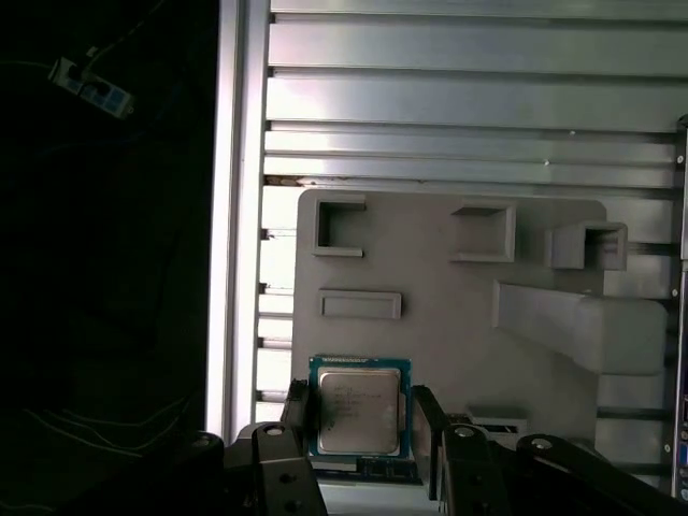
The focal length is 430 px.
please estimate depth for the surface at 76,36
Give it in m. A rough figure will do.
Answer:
About 1.17 m.
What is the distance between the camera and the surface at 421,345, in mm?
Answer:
About 303 mm from the camera.
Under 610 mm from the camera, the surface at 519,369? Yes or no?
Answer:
Yes
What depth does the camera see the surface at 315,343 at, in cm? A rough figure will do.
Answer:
It's 31 cm away.
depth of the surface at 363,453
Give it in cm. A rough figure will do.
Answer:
Depth: 16 cm.
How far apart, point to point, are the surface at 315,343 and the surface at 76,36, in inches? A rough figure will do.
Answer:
The distance is about 52 in.
